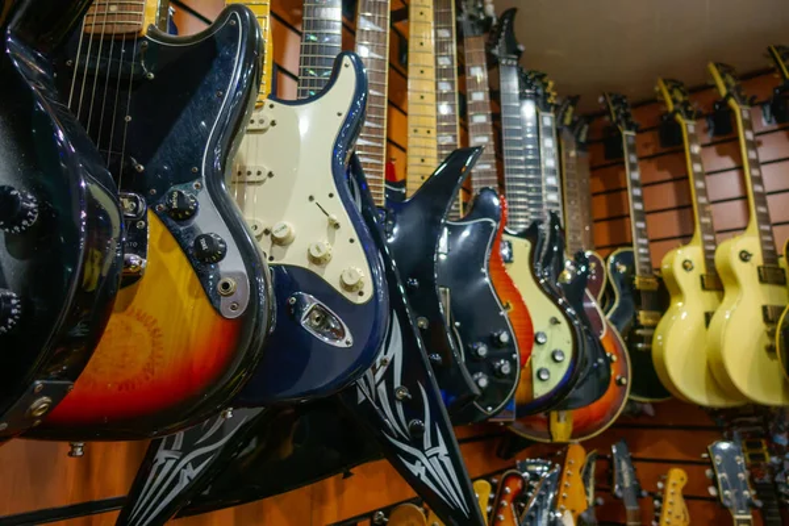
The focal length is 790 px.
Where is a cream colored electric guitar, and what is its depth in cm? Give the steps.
Pixel: (689, 279)
Endpoints: (679, 82), (694, 403)
Apparent size = √((694 − 679)² + (403 − 82)²) = 321 px
Actual size ≈ 91.3 cm
Depth = focal length × actual size ÷ apparent size = 790 × 91.3 ÷ 321 = 224.7 cm
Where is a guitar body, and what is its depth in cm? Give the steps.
Pixel: (312, 224)
Endpoints: (317, 395), (335, 61)
Apparent size = √((335 − 317)² + (395 − 61)²) = 334 px
Actual size ≈ 48.9 cm
Depth = focal length × actual size ÷ apparent size = 790 × 48.9 ÷ 334 = 115.7 cm
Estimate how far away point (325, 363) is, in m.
1.094
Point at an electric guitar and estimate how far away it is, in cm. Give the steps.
Pixel: (526, 246)
Endpoints: (502, 17), (550, 408)
Apparent size = √((550 − 502)² + (408 − 17)²) = 394 px
Actual size ≈ 88.0 cm
Depth = focal length × actual size ÷ apparent size = 790 × 88.0 ÷ 394 = 176.4 cm
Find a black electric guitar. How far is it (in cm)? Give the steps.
Pixel: (635, 270)
Endpoints: (622, 96), (646, 399)
Apparent size = √((646 − 622)² + (399 − 96)²) = 304 px
Actual size ≈ 90.9 cm
Depth = focal length × actual size ÷ apparent size = 790 × 90.9 ÷ 304 = 236.2 cm
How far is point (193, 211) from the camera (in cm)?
102.9
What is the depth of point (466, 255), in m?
1.545
